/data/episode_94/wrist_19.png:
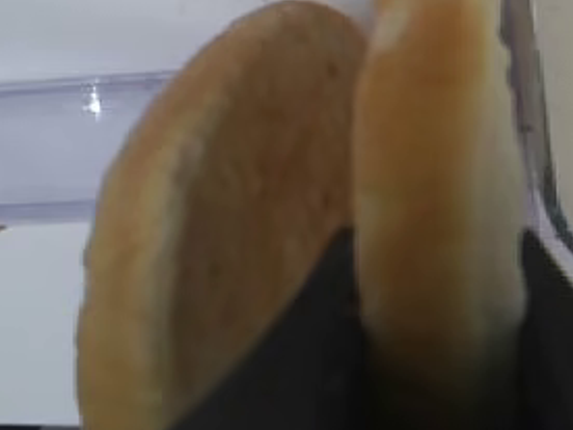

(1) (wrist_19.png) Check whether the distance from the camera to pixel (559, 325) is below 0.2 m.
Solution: yes
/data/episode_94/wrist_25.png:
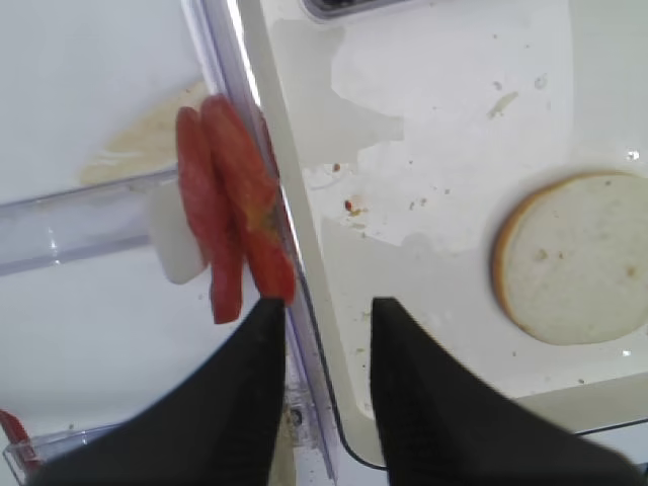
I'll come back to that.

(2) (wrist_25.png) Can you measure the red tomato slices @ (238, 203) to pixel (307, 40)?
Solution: approx. 0.079 m
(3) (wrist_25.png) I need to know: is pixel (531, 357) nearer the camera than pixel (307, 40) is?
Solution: no
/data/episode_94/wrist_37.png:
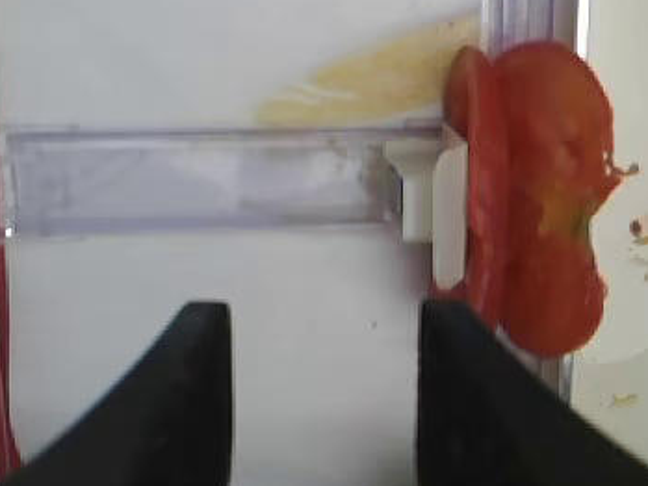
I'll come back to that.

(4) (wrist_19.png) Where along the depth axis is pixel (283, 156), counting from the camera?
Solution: approx. 0.157 m
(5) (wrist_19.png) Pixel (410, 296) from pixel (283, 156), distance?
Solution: approx. 0.067 m
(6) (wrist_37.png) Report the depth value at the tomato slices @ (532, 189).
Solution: approx. 0.253 m
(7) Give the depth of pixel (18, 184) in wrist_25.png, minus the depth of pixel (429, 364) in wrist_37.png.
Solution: 0.128 m
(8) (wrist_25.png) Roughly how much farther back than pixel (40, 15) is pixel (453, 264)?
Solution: approx. 0.045 m
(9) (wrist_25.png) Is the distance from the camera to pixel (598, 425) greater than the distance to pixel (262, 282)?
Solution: yes
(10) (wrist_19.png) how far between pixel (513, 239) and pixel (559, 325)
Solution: approx. 0.013 m
